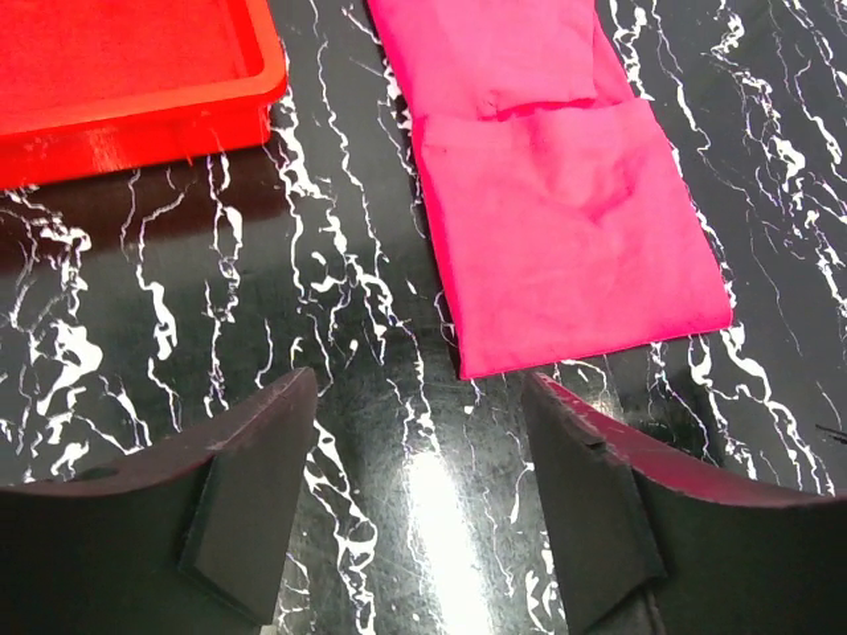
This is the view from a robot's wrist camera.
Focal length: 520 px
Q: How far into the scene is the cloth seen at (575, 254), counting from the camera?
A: Roughly 37.9 centimeters.
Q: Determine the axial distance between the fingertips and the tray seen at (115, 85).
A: Roughly 28.9 centimeters.
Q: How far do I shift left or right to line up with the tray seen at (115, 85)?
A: Left 22.6 centimeters.
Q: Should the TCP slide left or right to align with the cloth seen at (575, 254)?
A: Right.
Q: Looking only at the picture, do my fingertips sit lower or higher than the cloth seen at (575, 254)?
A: Lower.
